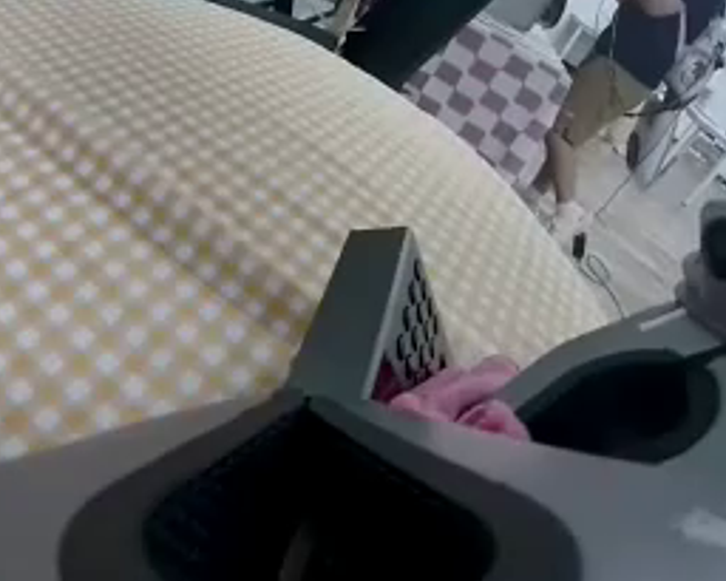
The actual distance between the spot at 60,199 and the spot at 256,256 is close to 14.4 centimetres.
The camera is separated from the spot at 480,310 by 38.0 centimetres.
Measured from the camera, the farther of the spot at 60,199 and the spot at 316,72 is the spot at 316,72.
